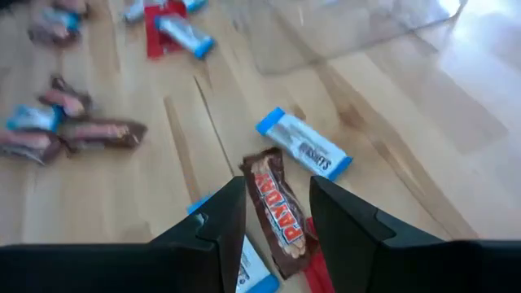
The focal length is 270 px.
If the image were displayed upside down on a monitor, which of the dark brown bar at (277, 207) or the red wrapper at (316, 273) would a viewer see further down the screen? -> The dark brown bar
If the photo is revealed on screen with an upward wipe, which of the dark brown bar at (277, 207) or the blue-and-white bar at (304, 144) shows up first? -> The dark brown bar
